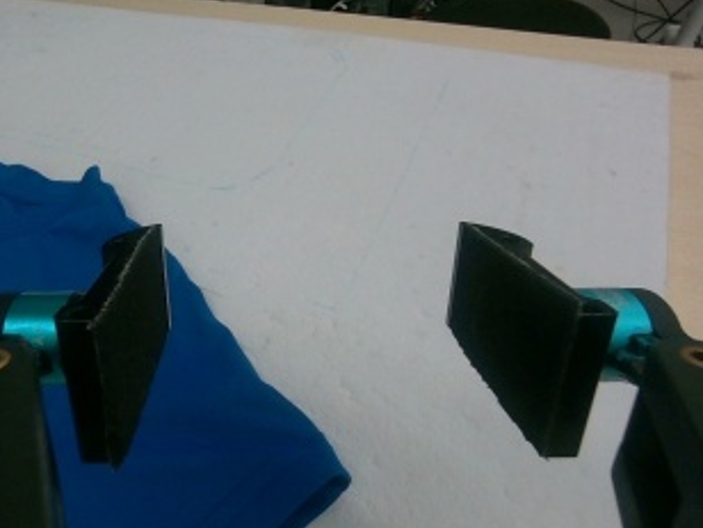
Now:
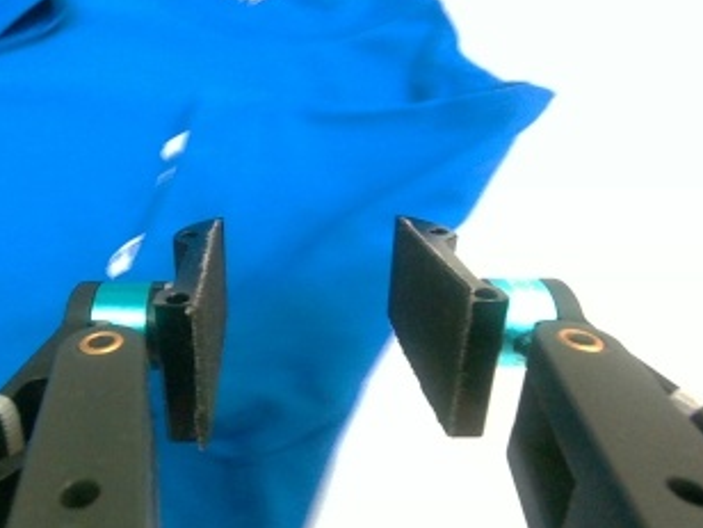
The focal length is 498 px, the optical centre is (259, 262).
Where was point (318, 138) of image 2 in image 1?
hidden
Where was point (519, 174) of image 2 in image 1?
hidden
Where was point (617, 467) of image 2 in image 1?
on the gripper
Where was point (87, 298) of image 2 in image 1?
on the gripper
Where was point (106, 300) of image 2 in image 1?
on the gripper
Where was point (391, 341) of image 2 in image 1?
hidden
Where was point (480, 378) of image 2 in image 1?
on the gripper
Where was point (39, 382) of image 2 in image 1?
on the gripper
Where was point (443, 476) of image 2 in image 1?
out of view
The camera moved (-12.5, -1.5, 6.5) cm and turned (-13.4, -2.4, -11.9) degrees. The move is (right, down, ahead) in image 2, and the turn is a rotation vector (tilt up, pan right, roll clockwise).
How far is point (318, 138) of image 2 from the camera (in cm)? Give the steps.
Match in image 1: hidden, so can't triangulate
Estimated depth ≈ 17.4 cm
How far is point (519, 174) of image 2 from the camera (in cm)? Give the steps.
Match in image 1: hidden, so can't triangulate
Estimated depth ≈ 16.7 cm
